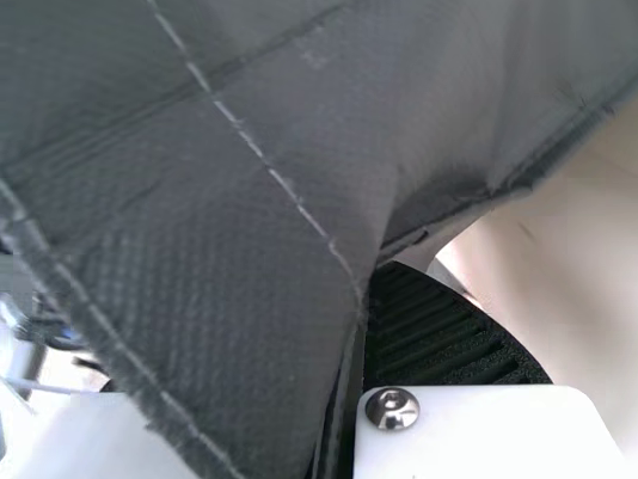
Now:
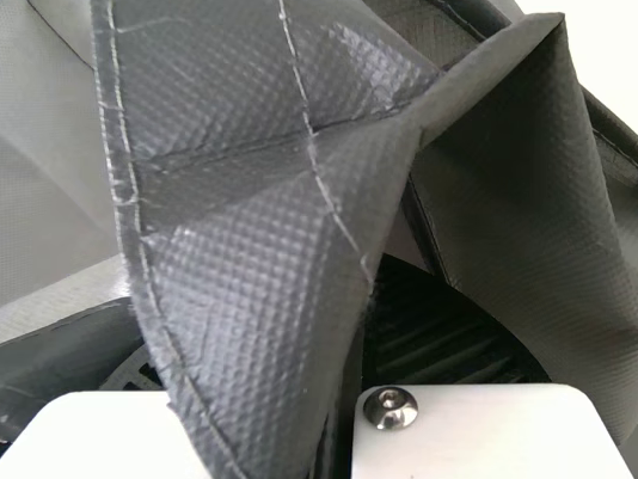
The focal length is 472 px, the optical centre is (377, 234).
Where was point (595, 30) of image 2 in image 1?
out of view
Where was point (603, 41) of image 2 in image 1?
out of view
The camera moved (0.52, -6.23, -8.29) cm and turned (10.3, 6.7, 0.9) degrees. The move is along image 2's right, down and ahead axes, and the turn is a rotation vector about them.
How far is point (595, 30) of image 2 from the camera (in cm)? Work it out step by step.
Same point in image 1: out of view, so can't triangulate
Estimated depth ≈ 41.1 cm
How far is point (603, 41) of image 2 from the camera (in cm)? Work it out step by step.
Same point in image 1: out of view, so can't triangulate
Estimated depth ≈ 41.5 cm
